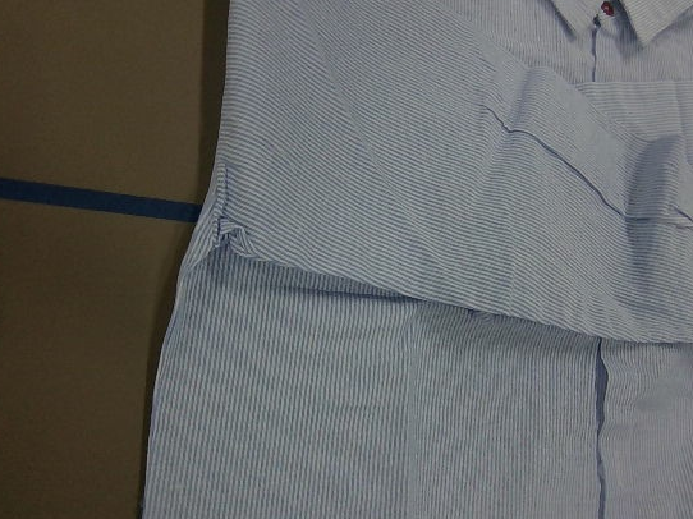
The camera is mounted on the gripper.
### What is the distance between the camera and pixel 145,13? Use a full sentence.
The camera sees pixel 145,13 at a depth of 315 mm.

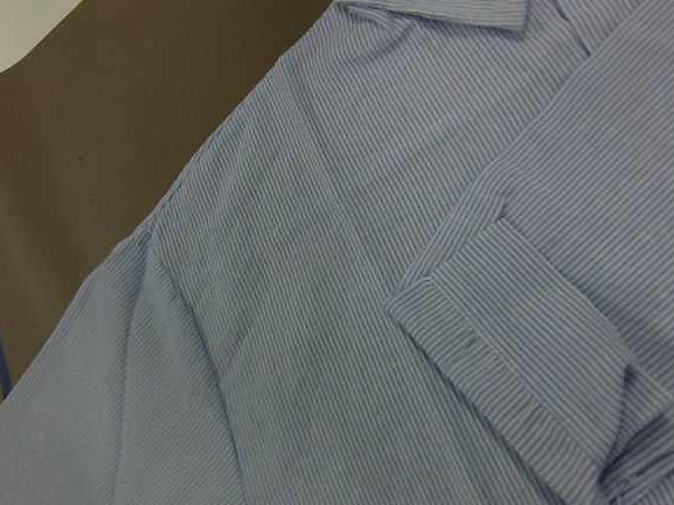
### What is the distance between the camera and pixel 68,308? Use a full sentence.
The camera sees pixel 68,308 at a depth of 361 mm.

